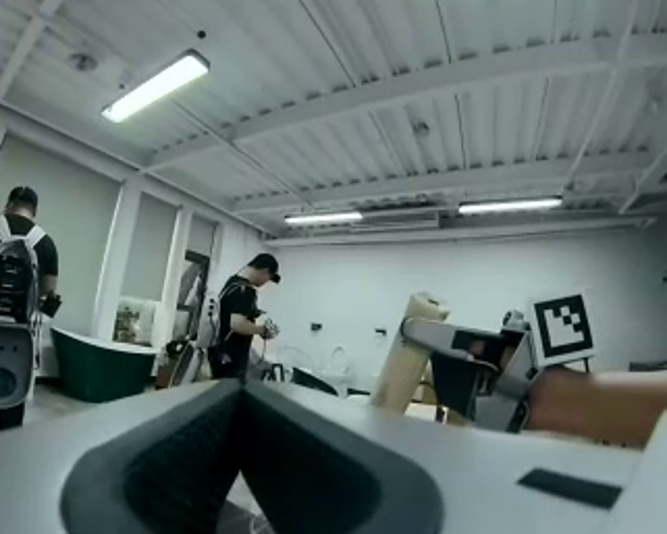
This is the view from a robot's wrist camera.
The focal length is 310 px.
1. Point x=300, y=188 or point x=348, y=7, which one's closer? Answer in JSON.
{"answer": "point x=348, y=7"}
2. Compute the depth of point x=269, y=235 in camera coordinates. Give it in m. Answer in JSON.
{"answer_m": 5.16}
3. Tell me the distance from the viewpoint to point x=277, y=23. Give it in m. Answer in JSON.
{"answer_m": 1.63}
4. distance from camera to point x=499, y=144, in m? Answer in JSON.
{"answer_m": 3.00}
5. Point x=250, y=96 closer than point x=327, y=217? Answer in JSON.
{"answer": true}
